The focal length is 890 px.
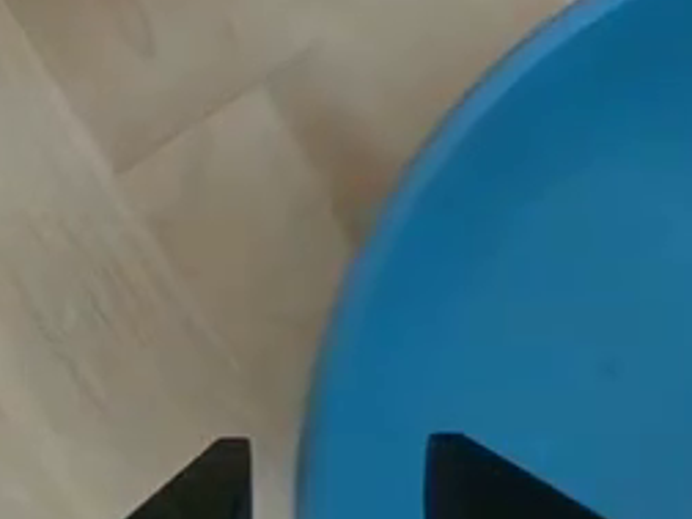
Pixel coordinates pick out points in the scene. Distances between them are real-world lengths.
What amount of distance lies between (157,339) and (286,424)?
0.107 feet

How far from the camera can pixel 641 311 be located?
0.586 feet

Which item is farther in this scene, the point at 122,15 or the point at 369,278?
the point at 122,15

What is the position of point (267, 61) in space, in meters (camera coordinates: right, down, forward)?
(-0.016, -0.039, 0.178)

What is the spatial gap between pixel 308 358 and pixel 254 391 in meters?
0.013

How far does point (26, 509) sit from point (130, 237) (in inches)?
2.41

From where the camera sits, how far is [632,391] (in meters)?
0.182

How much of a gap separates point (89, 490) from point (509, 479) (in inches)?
4.54

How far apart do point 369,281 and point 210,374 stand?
0.259 feet

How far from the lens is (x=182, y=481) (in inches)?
3.49

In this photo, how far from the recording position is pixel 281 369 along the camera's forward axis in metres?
0.184

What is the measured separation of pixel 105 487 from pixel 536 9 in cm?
13.1

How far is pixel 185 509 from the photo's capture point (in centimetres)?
8.0

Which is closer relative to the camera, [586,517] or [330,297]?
[586,517]

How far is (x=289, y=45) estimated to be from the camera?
178 millimetres

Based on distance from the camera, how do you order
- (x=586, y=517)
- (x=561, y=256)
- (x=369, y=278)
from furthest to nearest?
(x=561, y=256) → (x=369, y=278) → (x=586, y=517)

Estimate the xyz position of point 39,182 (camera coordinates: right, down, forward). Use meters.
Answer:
(-0.060, -0.015, 0.171)

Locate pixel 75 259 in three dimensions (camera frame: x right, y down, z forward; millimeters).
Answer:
(-54, 0, 174)

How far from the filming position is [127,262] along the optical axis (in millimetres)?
176

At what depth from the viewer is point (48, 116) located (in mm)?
170

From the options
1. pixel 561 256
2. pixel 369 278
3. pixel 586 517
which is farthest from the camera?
pixel 561 256

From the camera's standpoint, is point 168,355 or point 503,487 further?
point 168,355

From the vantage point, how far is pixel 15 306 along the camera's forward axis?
6.81 inches
